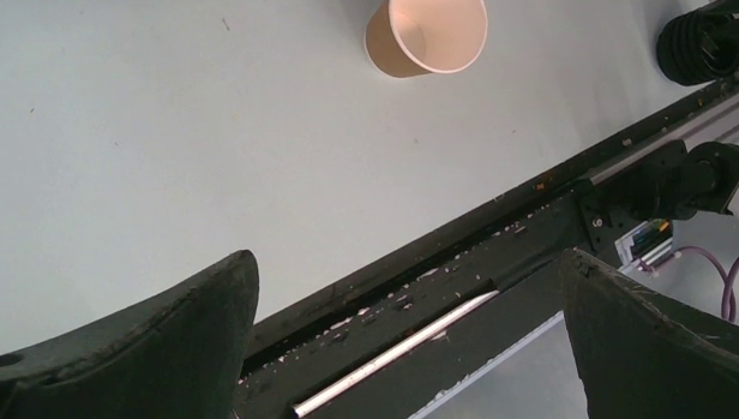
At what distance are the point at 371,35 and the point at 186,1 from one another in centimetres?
15.1

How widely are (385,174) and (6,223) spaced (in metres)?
0.292

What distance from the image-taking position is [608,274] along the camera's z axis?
11.3 cm

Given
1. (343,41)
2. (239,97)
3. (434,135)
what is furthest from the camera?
(434,135)

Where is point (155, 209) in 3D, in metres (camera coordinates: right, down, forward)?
(-0.165, 0.000, 0.415)

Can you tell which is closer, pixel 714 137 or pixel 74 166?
pixel 74 166

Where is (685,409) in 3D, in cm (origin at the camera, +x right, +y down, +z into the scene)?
(5.0, 3.2, 7.7)

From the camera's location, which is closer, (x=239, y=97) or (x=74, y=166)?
(x=74, y=166)

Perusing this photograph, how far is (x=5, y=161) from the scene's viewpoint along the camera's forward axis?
14.87 inches

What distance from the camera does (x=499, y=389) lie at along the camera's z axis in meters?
0.544

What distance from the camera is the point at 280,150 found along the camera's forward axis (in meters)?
0.449

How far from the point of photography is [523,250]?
549 mm

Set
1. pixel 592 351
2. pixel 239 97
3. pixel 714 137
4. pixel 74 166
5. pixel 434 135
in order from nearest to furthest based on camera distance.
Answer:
1. pixel 592 351
2. pixel 74 166
3. pixel 239 97
4. pixel 434 135
5. pixel 714 137

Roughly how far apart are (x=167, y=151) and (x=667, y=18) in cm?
61.9

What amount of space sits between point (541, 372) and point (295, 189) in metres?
0.344

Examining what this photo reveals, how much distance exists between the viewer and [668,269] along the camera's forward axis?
63.9 cm

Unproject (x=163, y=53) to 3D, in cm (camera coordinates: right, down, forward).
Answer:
(-15.9, -12.2, 41.2)

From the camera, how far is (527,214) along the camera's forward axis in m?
0.554

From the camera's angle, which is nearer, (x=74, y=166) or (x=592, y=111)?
(x=74, y=166)

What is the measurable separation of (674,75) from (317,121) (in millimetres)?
463

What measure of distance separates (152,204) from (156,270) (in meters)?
0.051

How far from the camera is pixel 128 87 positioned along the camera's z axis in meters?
0.404

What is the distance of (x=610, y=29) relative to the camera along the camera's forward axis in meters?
0.592
